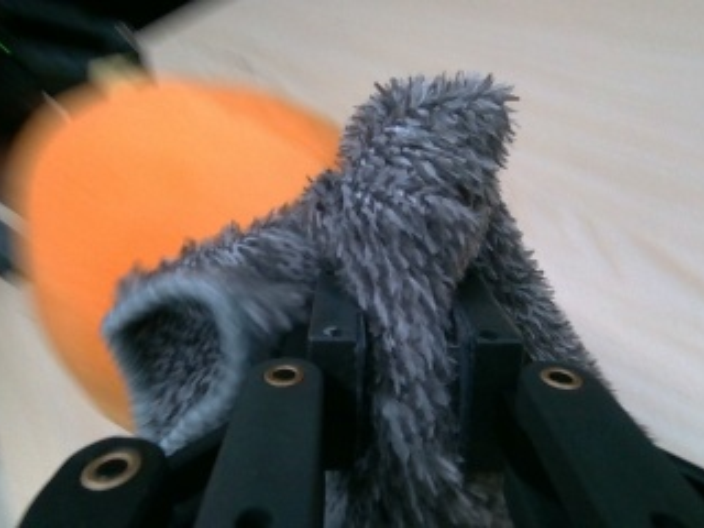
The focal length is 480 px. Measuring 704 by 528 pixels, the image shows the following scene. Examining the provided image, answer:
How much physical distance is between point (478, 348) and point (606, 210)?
0.570 ft

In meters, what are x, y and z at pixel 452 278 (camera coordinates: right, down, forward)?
(0.018, 0.003, 0.084)

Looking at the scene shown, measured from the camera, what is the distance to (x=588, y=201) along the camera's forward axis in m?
0.218

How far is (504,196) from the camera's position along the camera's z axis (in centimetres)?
23.2

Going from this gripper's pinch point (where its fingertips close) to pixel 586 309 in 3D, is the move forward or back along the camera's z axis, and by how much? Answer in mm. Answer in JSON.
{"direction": "forward", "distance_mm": 71}

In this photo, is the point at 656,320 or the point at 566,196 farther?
the point at 566,196

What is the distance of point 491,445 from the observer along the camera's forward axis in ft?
0.247

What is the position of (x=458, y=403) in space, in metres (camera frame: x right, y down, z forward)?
(0.017, 0.022, 0.077)

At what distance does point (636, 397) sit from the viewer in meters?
0.158

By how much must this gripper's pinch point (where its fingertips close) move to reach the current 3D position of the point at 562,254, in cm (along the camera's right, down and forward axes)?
(8.1, -1.1, 9.0)

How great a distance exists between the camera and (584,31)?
12.29 inches

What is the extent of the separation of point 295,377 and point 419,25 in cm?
37.4

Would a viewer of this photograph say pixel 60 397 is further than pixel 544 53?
No

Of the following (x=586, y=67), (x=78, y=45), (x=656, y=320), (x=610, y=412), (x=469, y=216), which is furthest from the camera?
(x=586, y=67)

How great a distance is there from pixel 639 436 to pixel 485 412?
2.2 cm

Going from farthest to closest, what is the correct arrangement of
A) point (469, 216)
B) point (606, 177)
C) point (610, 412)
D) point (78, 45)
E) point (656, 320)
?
point (606, 177), point (78, 45), point (656, 320), point (469, 216), point (610, 412)

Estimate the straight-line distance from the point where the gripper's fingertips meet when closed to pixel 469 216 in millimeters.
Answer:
34

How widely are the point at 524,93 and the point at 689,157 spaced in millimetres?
98

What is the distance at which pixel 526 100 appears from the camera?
279 mm

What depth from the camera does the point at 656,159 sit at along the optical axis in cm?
22.4

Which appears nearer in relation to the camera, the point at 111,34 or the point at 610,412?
the point at 610,412

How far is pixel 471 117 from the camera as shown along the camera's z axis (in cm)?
8.9

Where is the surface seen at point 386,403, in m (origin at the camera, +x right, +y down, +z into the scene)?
(0.005, 0.022, 0.076)

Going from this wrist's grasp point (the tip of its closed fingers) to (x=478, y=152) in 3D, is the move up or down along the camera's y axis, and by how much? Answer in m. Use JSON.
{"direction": "up", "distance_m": 0.027}

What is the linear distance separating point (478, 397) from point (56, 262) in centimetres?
12.0

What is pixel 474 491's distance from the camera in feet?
0.250

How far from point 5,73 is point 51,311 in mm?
119
